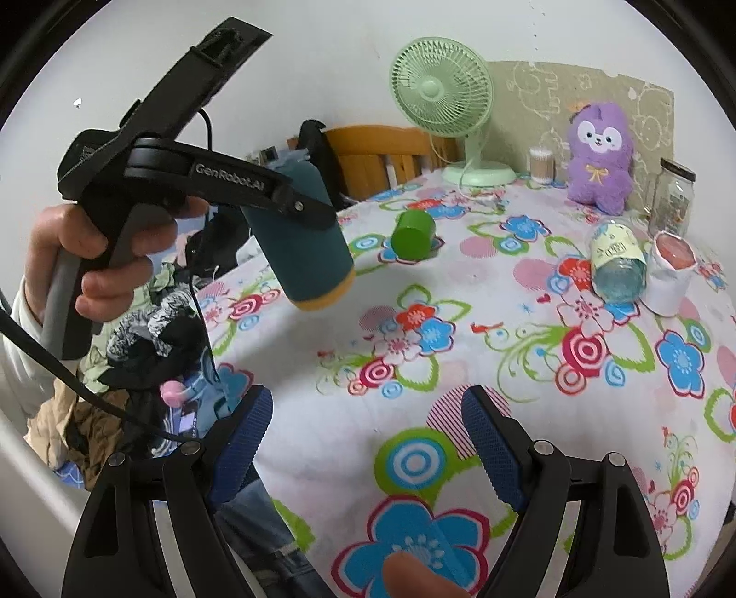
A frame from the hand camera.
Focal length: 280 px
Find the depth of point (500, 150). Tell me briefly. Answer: About 0.550 m.
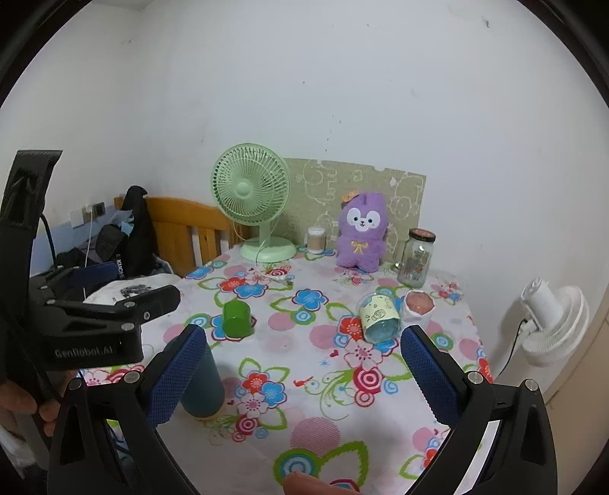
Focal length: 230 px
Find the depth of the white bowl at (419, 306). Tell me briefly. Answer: About 0.365 m.
